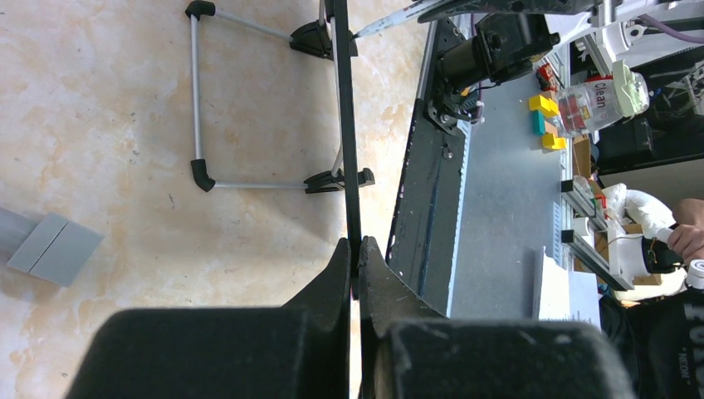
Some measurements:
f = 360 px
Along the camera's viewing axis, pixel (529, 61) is 43.9 cm out.
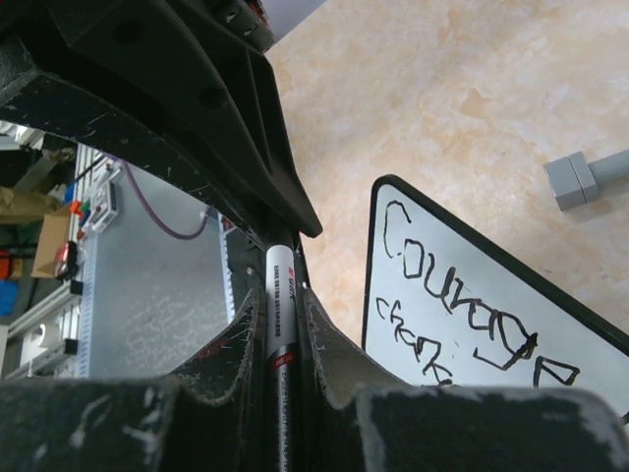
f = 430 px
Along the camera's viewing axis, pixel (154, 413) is 3.1 cm out.
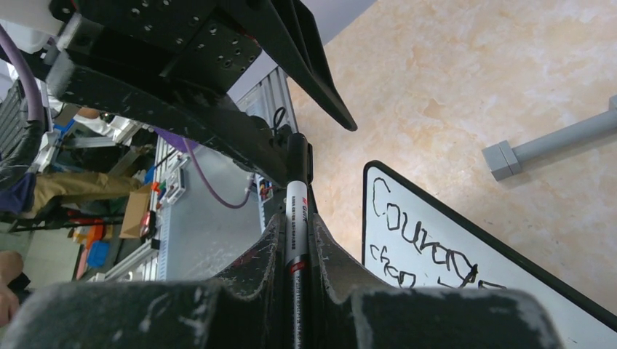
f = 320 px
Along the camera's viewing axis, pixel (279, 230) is 11.0 cm out.
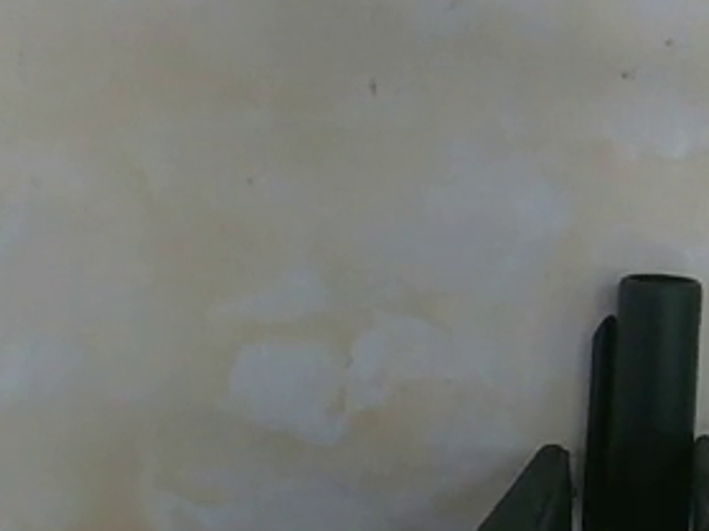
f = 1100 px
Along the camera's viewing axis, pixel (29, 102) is 16.0 cm out.
